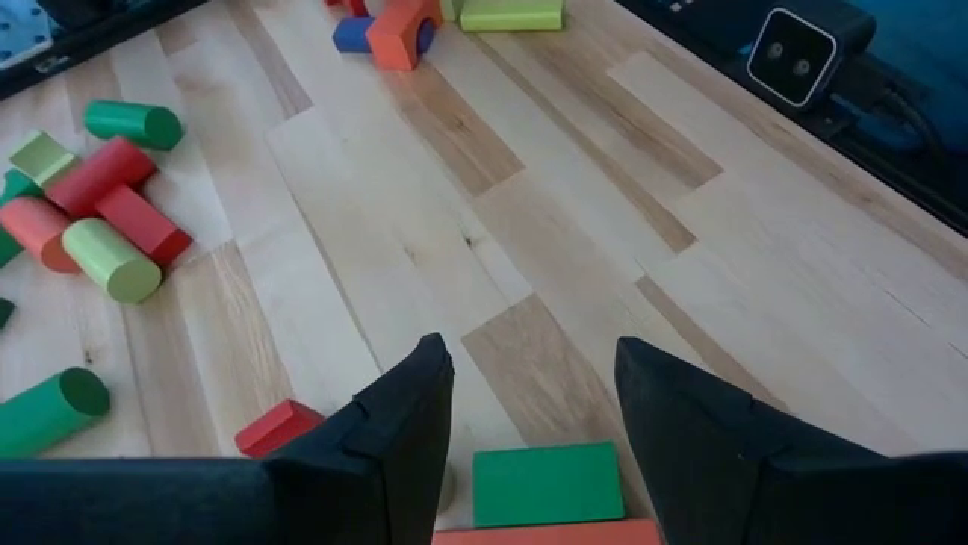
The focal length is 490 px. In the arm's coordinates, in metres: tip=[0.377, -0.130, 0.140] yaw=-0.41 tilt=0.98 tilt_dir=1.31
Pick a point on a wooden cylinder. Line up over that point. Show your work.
Wooden cylinder: pixel (35, 221)
Spot straight below the gripper: (571, 479)
Error right in the image ≈ -0.320 m
Error up in the image ≈ 0.157 m
Image right, in the arm's axes = (cos(yaw), sin(yaw)) = (cos(-0.41), sin(-0.41)) = (0.917, -0.399)
Image up, in the arm's axes = (-sin(yaw), cos(yaw)) = (0.399, 0.917)
Move = error right × image right + error up × image up = -0.320 × (0.917, -0.399) + 0.157 × (0.399, 0.917) = (-0.231, 0.272) m
Goal = tip + move = (0.377, -0.130) + (-0.231, 0.272) = (0.146, 0.142) m
Distance to move = √((-0.231)² + 0.272²) = 0.357 m
Lined up already (within 0.02 m)? 0.357 ≥ 0.02, so no
